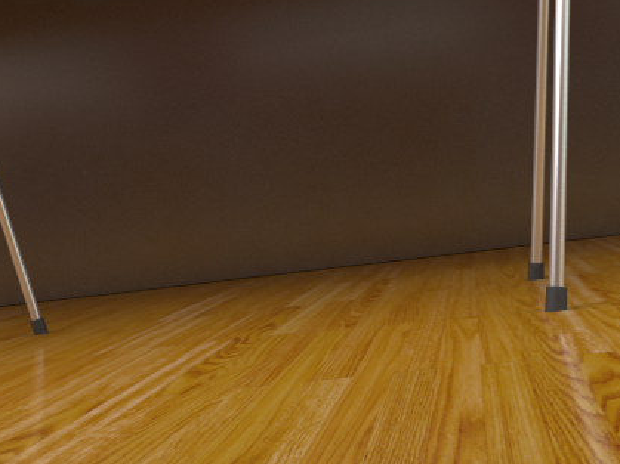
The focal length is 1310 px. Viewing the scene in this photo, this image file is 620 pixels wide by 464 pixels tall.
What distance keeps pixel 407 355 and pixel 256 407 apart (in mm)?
187

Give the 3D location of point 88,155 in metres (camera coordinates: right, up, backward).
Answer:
(-0.39, 0.13, -2.28)

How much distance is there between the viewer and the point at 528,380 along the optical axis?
0.74m

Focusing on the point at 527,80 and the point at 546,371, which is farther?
the point at 527,80

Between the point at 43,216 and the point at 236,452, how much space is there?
68.3 inches

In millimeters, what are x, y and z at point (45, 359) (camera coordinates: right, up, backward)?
(-243, -118, -1199)

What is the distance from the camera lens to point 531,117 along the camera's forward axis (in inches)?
86.3

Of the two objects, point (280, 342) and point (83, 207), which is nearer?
point (280, 342)

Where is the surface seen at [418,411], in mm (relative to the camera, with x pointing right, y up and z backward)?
(53, -90, -679)

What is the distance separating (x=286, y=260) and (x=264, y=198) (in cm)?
11

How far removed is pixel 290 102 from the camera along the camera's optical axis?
224 centimetres

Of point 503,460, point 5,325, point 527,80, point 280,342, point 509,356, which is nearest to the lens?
point 503,460

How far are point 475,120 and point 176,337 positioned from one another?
3.47 ft

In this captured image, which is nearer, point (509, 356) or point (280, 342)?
point (509, 356)

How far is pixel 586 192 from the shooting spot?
218cm

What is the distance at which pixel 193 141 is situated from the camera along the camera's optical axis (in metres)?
2.26

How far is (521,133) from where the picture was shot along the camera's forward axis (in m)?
2.19

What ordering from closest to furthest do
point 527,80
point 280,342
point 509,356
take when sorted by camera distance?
1. point 509,356
2. point 280,342
3. point 527,80

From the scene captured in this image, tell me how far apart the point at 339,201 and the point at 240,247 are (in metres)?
0.19

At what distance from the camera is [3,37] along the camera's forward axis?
2293 millimetres

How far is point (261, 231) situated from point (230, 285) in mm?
192

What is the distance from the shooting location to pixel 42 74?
7.50 ft

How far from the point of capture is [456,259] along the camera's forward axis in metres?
2.06
